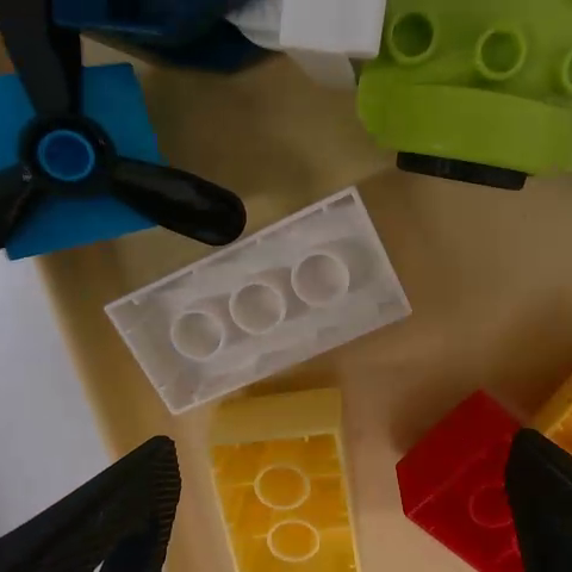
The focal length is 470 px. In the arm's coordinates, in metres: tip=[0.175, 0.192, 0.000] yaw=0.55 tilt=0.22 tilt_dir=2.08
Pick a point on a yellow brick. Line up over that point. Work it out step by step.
Yellow brick: pixel (286, 496)
Going straight down, the gripper lands at: (340, 407)
Gap right in the image ≈ -0.014 m
Gap up in the image ≈ -0.022 m
Image right, in the arm's axes = (cos(yaw), sin(yaw)) = (cos(0.55), sin(0.55)) = (0.853, 0.523)
Image up, in the arm's axes = (-sin(yaw), cos(yaw)) = (-0.523, 0.853)
Move = gap right × image right + gap up × image up = -0.014 × (0.853, 0.523) + (-0.022) × (-0.523, 0.853) = (0.000, -0.026) m
New position = tip + move = (0.175, 0.192) + (0.000, -0.026) = (0.175, 0.166) m
Length of the move = √(0.000² + (-0.026)²) = 0.026 m
Lined up before moving (within 0.02 m)? 0.026 ≥ 0.02, so no
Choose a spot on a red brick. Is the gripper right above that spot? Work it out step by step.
Red brick: pixel (466, 471)
Going straight down, the gripper lands at: (340, 407)
Gap right in the image ≈ 0.030 m
Gap up in the image ≈ -0.014 m
Image right, in the arm's axes = (cos(yaw), sin(yaw)) = (cos(0.55), sin(0.55)) = (0.853, 0.523)
Image up, in the arm's axes = (-sin(yaw), cos(yaw)) = (-0.523, 0.853)
Move = gap right × image right + gap up × image up = 0.030 × (0.853, 0.523) + (-0.014) × (-0.523, 0.853) = (0.033, 0.004) m
New position = tip + move = (0.175, 0.192) + (0.033, 0.004) = (0.208, 0.196) m
Length of the move = √(0.033² + 0.004²) = 0.033 m
Lined up (within 0.02 m)? 0.033 ≥ 0.02, so no
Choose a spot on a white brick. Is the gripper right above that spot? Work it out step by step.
White brick: pixel (259, 298)
Going straight down, the gripper lands at: (340, 407)
Gap right in the image ≈ -0.020 m
Gap up in the image ≈ 0.026 m
Image right, in the arm's axes = (cos(yaw), sin(yaw)) = (cos(0.55), sin(0.55)) = (0.853, 0.523)
Image up, in the arm's axes = (-sin(yaw), cos(yaw)) = (-0.523, 0.853)
Move = gap right × image right + gap up × image up = -0.020 × (0.853, 0.523) + 0.026 × (-0.523, 0.853) = (-0.031, 0.012) m
New position = tip + move = (0.175, 0.192) + (-0.031, 0.012) = (0.144, 0.204) m
Length of the move = √((-0.031)² + 0.012²) = 0.033 m
Lined up (within 0.02 m)? 0.033 ≥ 0.02, so no
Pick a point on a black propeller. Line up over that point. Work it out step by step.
Black propeller: pixel (67, 155)
Going straight down, the gripper lands at: (340, 407)
Gap right in the image ≈ -0.052 m
Gap up in the image ≈ 0.061 m
Image right, in the arm's axes = (cos(yaw), sin(yaw)) = (cos(0.55), sin(0.55)) = (0.853, 0.523)
Image up, in the arm's axes = (-sin(yaw), cos(yaw)) = (-0.523, 0.853)
Move = gap right × image right + gap up × image up = -0.052 × (0.853, 0.523) + 0.061 × (-0.523, 0.853) = (-0.076, 0.025) m
New position = tip + move = (0.175, 0.192) + (-0.076, 0.025) = (0.099, 0.217) m
Length of the move = √((-0.076)² + 0.025²) = 0.080 m
Lined up before moving (within 0.02 m)? 0.080 ≥ 0.02, so no
